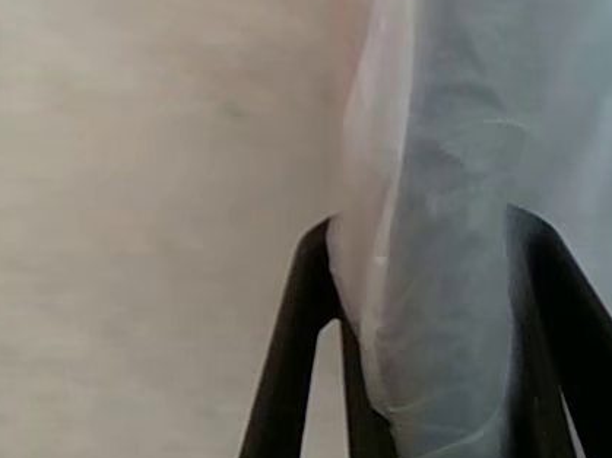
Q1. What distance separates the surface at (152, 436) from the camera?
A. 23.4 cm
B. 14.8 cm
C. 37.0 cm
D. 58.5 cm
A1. C

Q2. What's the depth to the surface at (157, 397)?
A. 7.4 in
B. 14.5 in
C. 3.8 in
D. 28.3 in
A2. B

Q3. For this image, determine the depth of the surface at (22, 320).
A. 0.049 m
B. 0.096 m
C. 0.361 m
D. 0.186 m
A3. C

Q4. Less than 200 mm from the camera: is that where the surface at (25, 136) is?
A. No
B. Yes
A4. A

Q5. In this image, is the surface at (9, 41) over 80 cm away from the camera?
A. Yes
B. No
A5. B

